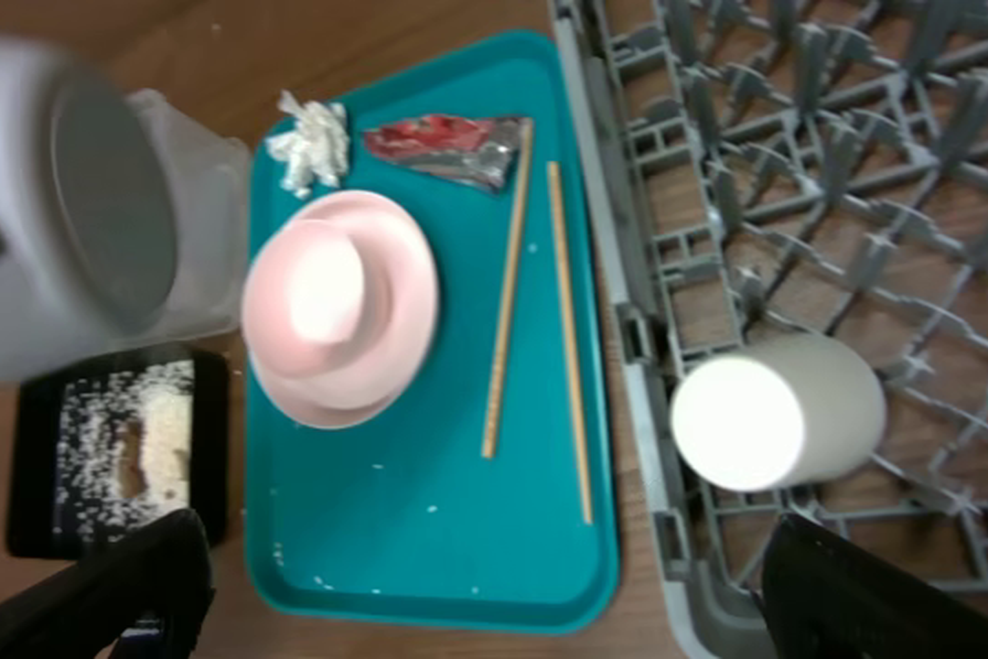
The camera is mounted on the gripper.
ok so the white cup seen at x=778, y=405 and the grey dish rack, which one is further away from the camera in this shot -> grey dish rack
Is the white cup seen at x=778, y=405 more than 9 centimetres in width? True or false? -> False.
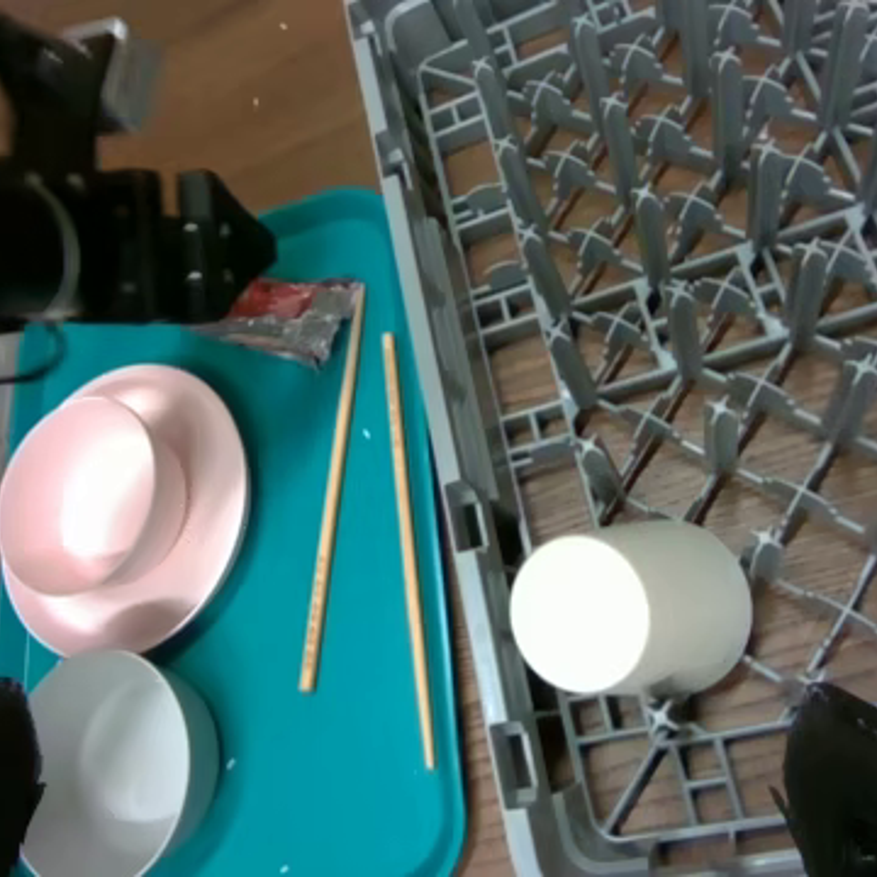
ok so the grey dish rack and the white cup seen at x=634, y=588, which one is further away from the camera in this shot -> grey dish rack
